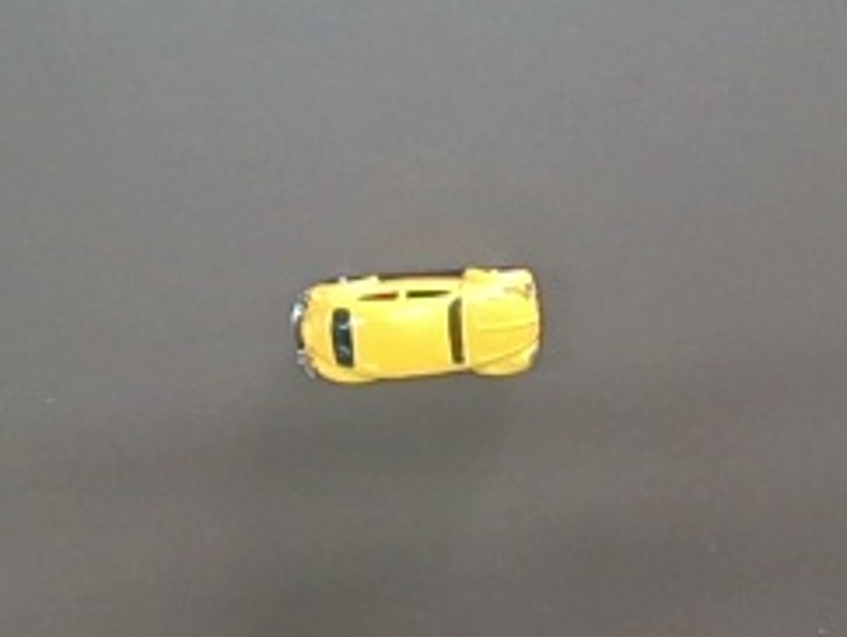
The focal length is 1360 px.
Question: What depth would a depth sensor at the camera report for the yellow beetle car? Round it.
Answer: 23 inches

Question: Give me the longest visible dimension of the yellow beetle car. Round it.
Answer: 4 inches

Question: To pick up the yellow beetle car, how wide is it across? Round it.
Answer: 2 inches

